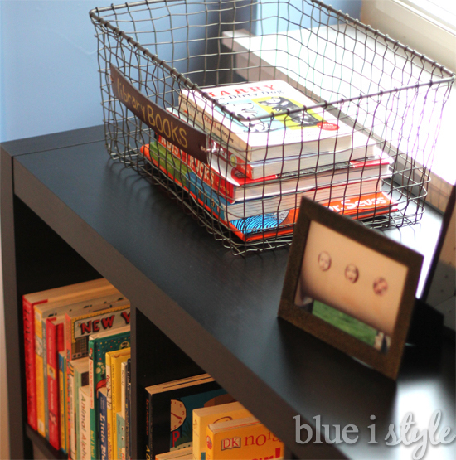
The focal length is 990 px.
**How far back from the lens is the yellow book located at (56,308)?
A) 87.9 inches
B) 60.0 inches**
B

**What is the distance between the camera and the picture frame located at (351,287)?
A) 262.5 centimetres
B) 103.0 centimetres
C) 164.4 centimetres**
B

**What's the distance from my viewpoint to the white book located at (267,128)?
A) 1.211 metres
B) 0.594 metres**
A

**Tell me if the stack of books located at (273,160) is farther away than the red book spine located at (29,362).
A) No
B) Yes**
A

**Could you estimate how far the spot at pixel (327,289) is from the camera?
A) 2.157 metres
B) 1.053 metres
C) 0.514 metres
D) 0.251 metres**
B

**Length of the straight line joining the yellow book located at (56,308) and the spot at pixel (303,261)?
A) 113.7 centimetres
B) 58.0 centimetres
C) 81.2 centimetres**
B

